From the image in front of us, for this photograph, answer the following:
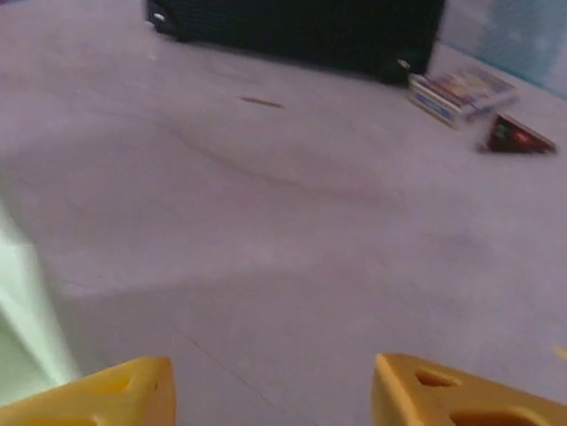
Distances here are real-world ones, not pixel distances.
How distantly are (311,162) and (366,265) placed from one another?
111mm

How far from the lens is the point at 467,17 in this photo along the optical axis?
0.613 metres

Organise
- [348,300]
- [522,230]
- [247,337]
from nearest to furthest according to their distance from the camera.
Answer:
1. [247,337]
2. [348,300]
3. [522,230]

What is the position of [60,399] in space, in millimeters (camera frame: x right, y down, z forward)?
(-31, 26, 75)

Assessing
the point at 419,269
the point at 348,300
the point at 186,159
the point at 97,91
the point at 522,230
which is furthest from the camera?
the point at 97,91

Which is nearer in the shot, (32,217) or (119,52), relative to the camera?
(32,217)

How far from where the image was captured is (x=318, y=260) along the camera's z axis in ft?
1.139

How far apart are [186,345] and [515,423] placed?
239 millimetres

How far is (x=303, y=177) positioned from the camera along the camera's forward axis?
16.17 inches

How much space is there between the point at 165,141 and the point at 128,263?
133mm

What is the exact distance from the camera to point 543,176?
0.436m

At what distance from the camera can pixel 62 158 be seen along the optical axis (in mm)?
405

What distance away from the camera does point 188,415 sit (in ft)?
0.864

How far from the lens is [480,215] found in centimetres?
39.3

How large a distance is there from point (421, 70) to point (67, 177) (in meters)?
0.327

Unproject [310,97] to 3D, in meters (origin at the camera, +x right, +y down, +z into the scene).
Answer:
(0.025, -0.108, 0.500)

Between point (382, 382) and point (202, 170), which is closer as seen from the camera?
point (382, 382)

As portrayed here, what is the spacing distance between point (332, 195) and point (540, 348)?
6.51 inches

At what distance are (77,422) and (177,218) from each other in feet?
0.977

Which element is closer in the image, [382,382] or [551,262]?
[382,382]

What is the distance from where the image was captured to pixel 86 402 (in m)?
0.075

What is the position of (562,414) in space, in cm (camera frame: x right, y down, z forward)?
(3.6, 2.6, 7.1)

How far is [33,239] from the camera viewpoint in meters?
0.341
